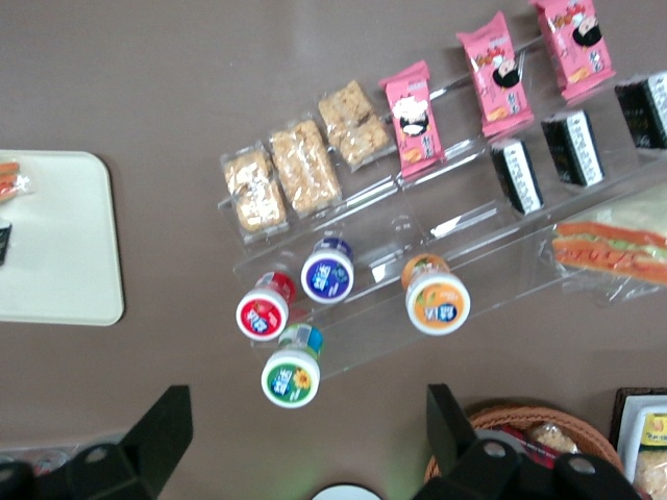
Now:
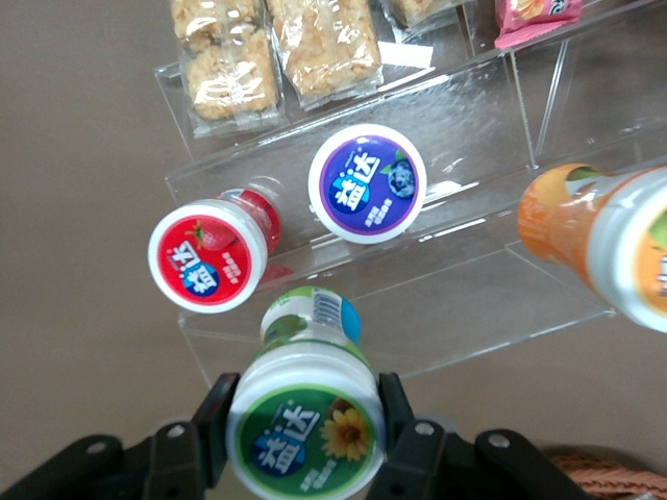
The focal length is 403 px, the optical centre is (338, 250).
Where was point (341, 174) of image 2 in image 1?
[314, 275]
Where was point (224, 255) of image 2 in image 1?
[269, 314]
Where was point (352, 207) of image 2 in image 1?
[321, 288]
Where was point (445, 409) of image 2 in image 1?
[416, 381]
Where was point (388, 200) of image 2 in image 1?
[337, 284]
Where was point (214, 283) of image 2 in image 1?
[266, 327]
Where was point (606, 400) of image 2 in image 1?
[521, 366]
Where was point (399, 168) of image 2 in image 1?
[339, 269]
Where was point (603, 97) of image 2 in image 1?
[480, 182]
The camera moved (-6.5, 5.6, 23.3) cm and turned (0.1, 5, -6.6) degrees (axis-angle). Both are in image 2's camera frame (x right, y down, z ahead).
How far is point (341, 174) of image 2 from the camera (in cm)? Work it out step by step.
In image 1: (314, 275)
Lens distortion: small
Without the rotation = (314, 275) rotated by (-0.1, -5, 6.6) degrees = (276, 271)
Parallax in y = 271 - 174 = 97 px
Pixels from centre = 271 - 250 = 21 px
Depth = (focal length · move down - pixels from centre · move ahead) / parallax = (403 · 5.6 - 21 · 23.3) / 97 = (2256.8 - 489.3) / 97 = 1767.5 / 97 = 18.2 cm
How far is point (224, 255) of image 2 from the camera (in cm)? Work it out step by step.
In image 1: (269, 314)
Lens distortion: small
Without the rotation = (269, 314) rotated by (-0.1, -5, 6.6) degrees = (225, 305)
Parallax in y = 305 - 255 = 50 px
Pixels from centre = 305 - 250 = 55 px
Depth = (focal length · move down - pixels from centre · move ahead) / parallax = (403 · 5.6 - 55 · 23.3) / 50 = (2256.8 - 1281.5) / 50 = 975.3 / 50 = 19.5 cm
